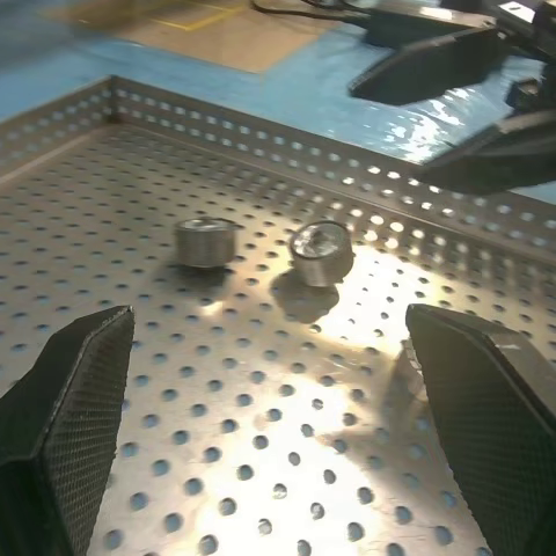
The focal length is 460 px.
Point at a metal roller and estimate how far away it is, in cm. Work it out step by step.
Pixel: (321, 251)
Edge pixels: (316, 223), (328, 285)
Apparent size = sqrt((328 - 316)**2 + (285 - 223)**2) = 63 px
True size ~ 3.7 cm
Distance = focal length * true size / apparent size = 460 * 3.7 / 63 = 27.0 cm
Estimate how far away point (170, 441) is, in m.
0.186
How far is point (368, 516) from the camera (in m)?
0.169
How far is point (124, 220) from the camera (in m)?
0.299
